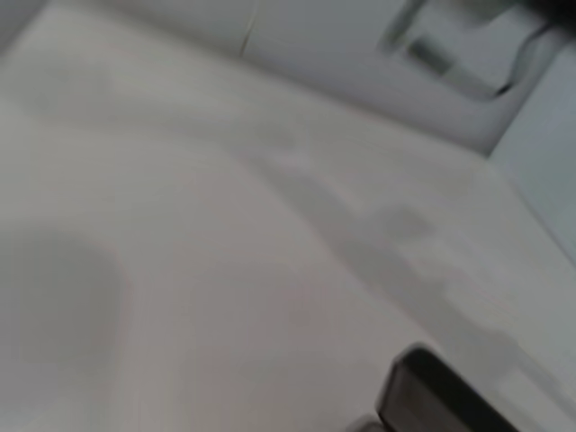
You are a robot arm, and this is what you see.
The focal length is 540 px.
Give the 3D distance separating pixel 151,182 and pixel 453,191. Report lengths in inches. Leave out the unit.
14.1
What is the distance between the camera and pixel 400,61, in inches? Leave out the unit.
26.6
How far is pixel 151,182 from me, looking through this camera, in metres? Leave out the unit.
0.412
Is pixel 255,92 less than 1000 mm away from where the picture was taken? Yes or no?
Yes.
